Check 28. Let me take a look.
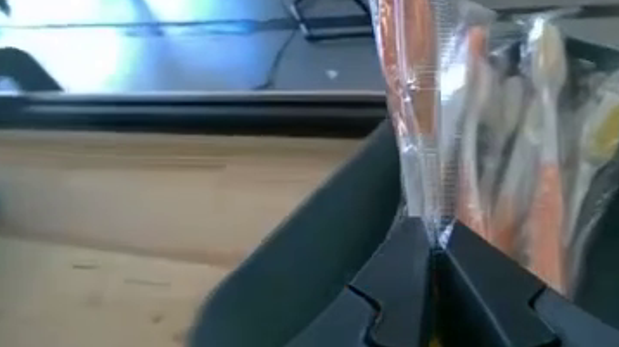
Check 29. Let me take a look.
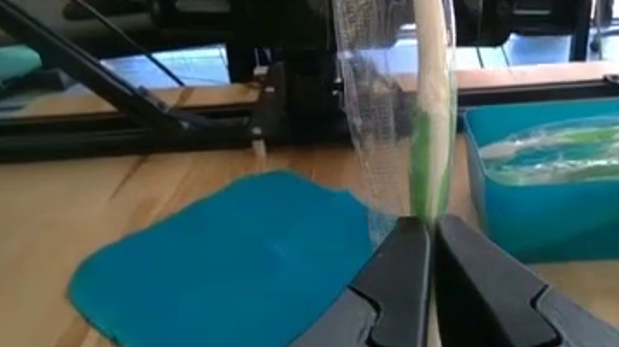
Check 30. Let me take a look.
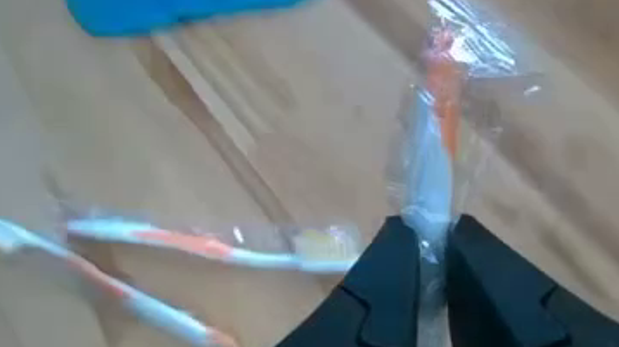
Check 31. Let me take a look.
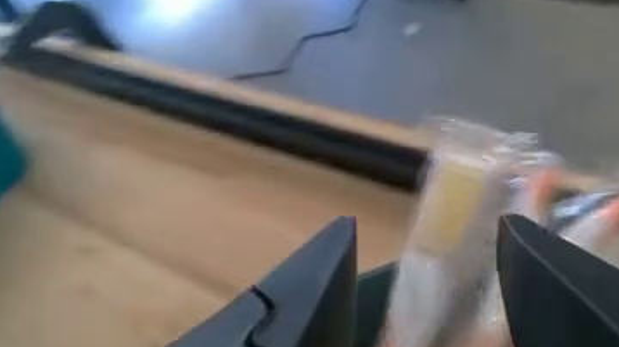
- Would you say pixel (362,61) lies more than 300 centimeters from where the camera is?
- No
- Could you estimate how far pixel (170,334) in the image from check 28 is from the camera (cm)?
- 30.0 centimeters
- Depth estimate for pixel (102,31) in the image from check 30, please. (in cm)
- 33.8 centimeters
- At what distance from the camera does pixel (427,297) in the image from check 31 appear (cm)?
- 19.1 centimeters
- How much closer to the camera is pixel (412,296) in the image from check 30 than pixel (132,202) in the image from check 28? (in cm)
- 30.4 centimeters
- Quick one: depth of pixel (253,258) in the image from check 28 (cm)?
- 21.1 centimeters
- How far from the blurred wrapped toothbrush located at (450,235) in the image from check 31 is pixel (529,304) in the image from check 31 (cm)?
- 11.2 centimeters
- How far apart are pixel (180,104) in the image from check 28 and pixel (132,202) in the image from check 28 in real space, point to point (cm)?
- 7.7 centimeters
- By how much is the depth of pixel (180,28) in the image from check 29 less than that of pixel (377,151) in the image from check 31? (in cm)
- 9.7 centimeters
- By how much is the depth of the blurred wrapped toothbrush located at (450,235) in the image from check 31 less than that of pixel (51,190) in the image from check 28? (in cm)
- 21.6 centimeters
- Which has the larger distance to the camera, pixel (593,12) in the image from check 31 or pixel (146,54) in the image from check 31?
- Pixel (146,54) in the image from check 31
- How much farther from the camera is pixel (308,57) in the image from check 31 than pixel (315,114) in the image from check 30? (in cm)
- 158.4 centimeters
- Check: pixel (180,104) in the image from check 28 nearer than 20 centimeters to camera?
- No
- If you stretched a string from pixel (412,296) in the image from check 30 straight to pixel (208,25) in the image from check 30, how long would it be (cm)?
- 25.5 centimeters
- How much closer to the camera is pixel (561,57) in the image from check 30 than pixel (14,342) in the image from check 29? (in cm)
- 15.8 centimeters
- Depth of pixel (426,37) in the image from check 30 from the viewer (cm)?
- 23.7 centimeters
